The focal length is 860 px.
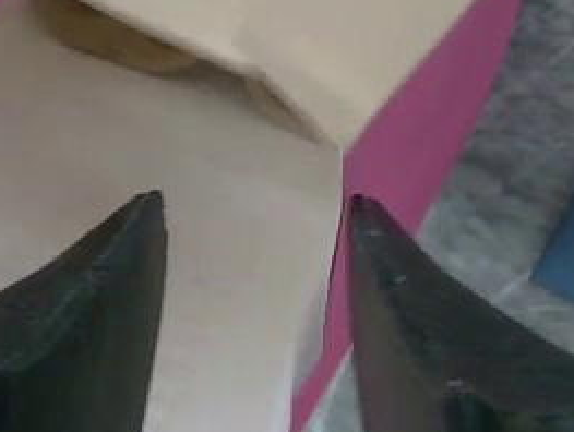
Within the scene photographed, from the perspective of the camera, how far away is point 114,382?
0.354ft

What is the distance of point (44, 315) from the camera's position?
0.302 feet

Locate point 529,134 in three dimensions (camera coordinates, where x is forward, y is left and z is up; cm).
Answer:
(39.8, -11.3, 3.8)

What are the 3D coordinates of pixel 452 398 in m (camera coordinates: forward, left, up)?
(0.067, -0.012, -0.014)

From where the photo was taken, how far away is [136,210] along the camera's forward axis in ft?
0.44

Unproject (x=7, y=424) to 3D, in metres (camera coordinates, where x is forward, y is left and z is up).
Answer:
(0.069, 0.022, -0.016)

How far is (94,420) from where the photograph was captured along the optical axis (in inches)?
3.85

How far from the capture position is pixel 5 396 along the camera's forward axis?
0.230 feet

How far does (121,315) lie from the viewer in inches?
4.37

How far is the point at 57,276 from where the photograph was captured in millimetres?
105

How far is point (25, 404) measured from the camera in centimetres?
7.3

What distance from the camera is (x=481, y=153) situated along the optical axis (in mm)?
406
